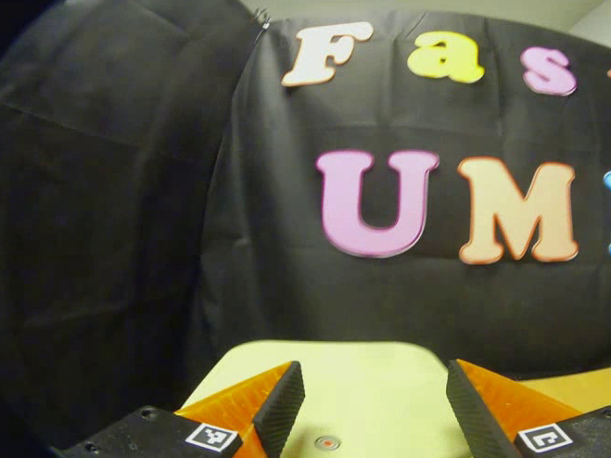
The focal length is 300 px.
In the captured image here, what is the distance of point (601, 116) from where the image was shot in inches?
18.06

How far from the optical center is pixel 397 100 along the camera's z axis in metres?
0.696

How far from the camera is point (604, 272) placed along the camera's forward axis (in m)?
0.461

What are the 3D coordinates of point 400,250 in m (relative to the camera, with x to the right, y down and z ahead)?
(0.232, 0.061, 0.693)

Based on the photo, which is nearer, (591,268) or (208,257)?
(591,268)

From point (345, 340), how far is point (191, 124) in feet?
2.555

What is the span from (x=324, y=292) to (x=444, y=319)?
327 millimetres

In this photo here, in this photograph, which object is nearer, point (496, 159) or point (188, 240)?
point (496, 159)

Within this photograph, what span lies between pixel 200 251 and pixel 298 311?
1.146ft

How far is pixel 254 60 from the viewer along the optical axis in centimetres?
85.8

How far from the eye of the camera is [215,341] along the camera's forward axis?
0.870 meters

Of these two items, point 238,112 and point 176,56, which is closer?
point 176,56

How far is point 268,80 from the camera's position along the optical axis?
83.4cm

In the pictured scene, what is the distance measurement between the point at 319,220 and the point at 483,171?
1.471 feet

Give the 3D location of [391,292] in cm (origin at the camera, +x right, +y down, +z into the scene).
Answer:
(21.3, 18.4, 70.1)

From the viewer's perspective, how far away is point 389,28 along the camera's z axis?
0.709 metres

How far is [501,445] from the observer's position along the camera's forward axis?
0.050 meters

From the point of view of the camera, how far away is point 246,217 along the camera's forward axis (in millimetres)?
858

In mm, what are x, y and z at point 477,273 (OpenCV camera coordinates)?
(414, 125, 620)

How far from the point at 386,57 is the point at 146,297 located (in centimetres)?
97.3

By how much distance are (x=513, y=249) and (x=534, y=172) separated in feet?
0.786
